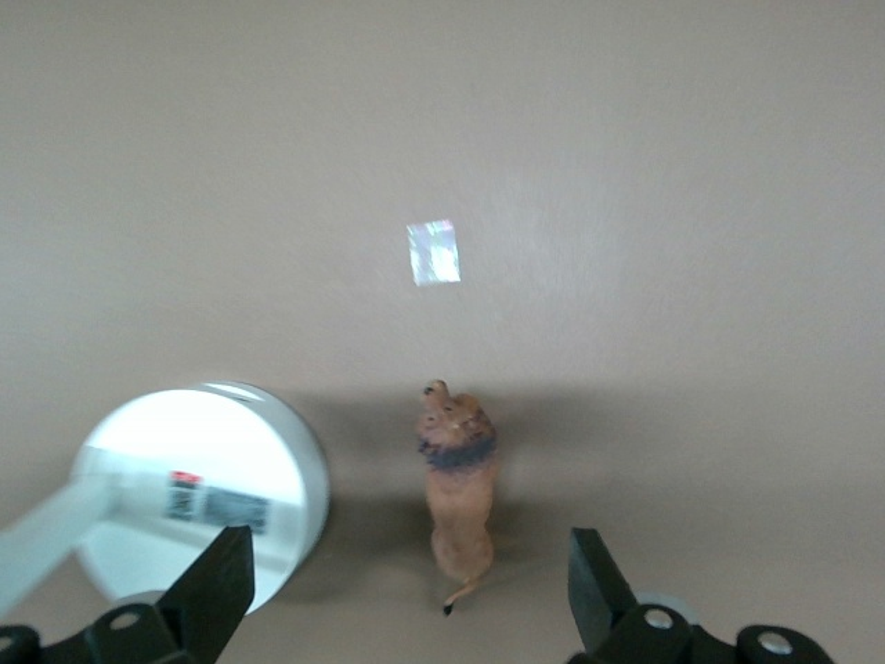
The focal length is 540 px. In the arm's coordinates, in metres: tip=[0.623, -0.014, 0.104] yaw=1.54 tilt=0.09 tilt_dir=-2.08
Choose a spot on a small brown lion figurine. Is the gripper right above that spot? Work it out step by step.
Small brown lion figurine: at (457, 432)
Spot straight below the gripper: (434, 478)
Error right in the picture ≈ 0.010 m
Error up in the picture ≈ 0.022 m
Picture right, in the arm's axes = (cos(yaw), sin(yaw)) = (cos(1.54), sin(1.54)) = (0.031, 1.000)
Picture up, in the arm's axes = (-sin(yaw), cos(yaw)) = (-1.000, 0.031)
Move = error right × picture right + error up × picture up = 0.010 × (0.031, 1.000) + 0.022 × (-1.000, 0.031) = (-0.022, 0.011) m
Goal = tip + move = (0.623, -0.014) + (-0.022, 0.011) = (0.601, -0.003) m
Distance to move = √((-0.022)² + 0.011²) = 0.025 m
Lined up (within 0.02 m)? 0.025 ≥ 0.02, so no
